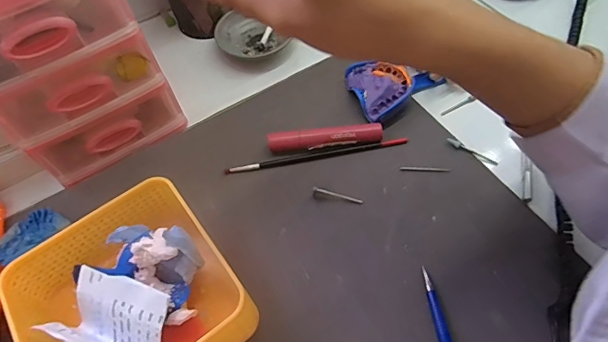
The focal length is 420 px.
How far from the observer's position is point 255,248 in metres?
0.36

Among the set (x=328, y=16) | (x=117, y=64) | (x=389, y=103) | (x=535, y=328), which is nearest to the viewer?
(x=328, y=16)

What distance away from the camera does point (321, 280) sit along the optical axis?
338 mm

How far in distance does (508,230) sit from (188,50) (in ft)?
1.23

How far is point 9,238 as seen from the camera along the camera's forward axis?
1.198 ft

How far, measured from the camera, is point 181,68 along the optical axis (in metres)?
0.47

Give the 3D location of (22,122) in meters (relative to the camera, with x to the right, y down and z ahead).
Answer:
(-0.225, -0.039, 0.346)

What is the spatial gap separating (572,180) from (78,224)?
340mm

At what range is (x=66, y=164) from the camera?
15.60 inches

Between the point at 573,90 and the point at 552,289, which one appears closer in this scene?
the point at 573,90

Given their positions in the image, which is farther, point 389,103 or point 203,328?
point 389,103

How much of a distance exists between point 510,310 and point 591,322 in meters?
0.09

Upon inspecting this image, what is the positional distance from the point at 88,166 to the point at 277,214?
7.54 inches

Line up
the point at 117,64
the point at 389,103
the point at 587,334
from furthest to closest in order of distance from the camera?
the point at 389,103 → the point at 117,64 → the point at 587,334

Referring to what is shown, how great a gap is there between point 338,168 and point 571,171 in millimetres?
191

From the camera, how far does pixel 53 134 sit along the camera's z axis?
369 millimetres

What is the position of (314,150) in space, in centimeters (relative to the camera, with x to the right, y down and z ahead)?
(1.1, -2.0, 39.9)

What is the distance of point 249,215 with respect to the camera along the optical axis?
372 millimetres

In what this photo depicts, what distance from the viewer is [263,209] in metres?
0.37

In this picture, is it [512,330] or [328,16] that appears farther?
[512,330]

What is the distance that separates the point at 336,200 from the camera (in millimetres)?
374

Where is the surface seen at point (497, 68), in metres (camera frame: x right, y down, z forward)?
(0.097, -0.051, 0.208)

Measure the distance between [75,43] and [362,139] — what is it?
0.25 metres
